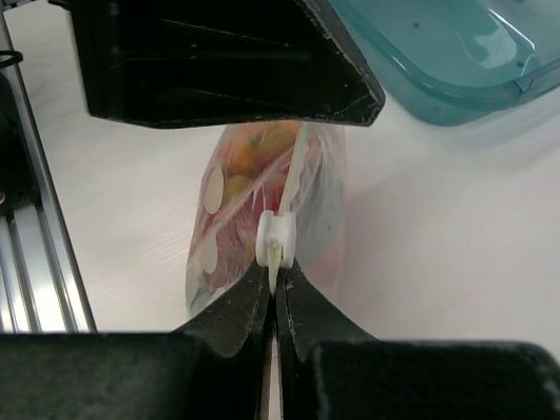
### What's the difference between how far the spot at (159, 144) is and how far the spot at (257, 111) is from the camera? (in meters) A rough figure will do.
0.34 m

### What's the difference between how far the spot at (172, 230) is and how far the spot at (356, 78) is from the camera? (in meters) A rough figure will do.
0.30 m

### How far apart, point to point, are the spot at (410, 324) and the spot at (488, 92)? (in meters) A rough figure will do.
0.22 m

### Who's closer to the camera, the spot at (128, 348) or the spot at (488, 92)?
The spot at (128, 348)

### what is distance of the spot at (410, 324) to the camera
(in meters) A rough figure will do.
0.36 m

